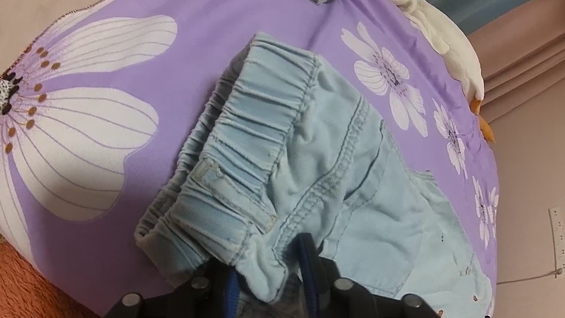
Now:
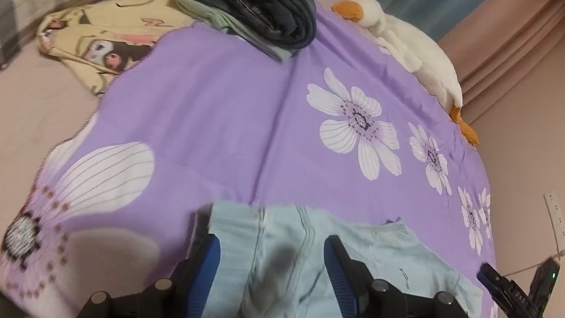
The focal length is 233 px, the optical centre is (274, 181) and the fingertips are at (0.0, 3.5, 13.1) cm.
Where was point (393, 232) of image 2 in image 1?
[423, 180]
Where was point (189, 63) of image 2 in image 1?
out of view
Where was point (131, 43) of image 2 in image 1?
out of view
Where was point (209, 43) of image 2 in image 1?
out of view
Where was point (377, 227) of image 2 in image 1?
[410, 170]
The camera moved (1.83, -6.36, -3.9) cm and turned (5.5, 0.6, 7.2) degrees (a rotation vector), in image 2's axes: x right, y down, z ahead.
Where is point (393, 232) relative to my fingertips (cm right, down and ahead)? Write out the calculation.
In image 1: (423, 180)
Lens distortion: too large to triangulate
Depth by eye ≈ 26.1 cm
Right of the camera ≈ 15.0 cm
Down from the camera ≈ 6.5 cm
From the fingertips = (right, down, depth) - fingertips = (15.0, 6.5, 26.1) - (0.0, 3.5, 13.1) = (15.0, 3.0, 13.0) cm
If I closed now, would that point be between the fingertips? no
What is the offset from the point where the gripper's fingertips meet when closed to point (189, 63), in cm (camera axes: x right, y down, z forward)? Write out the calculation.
In image 1: out of view, so can't triangulate
Depth by eye ≈ 22.6 cm
Right of the camera ≈ -9.6 cm
Down from the camera ≈ -13.3 cm
From the fingertips = (right, down, depth) - fingertips = (-9.6, -13.3, 22.6) - (0.0, 3.5, 13.1) = (-9.6, -16.8, 9.5) cm
If I closed now, would that point be between the fingertips? no
